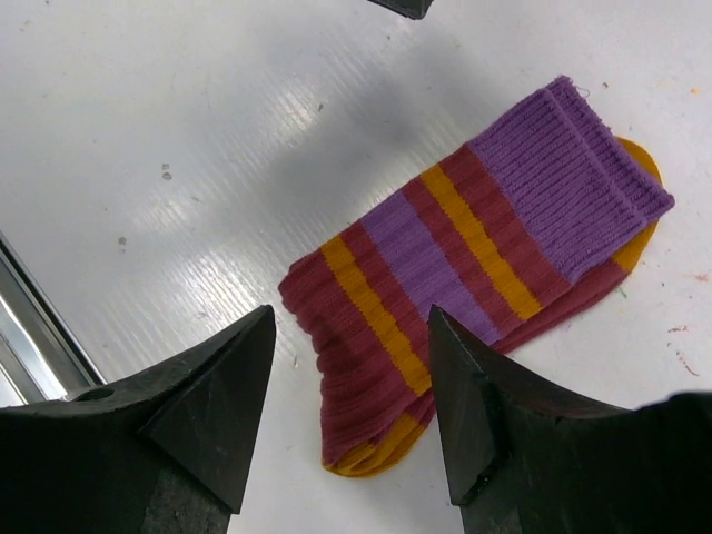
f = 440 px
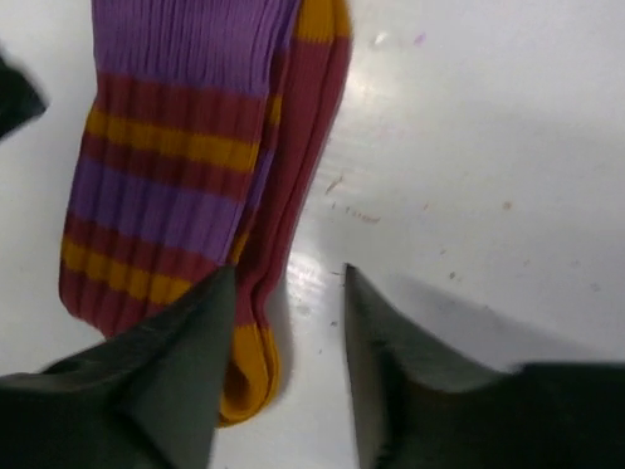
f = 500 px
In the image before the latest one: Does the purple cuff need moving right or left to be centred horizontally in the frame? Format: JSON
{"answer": "left"}

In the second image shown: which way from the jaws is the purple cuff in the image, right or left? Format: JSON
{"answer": "left"}

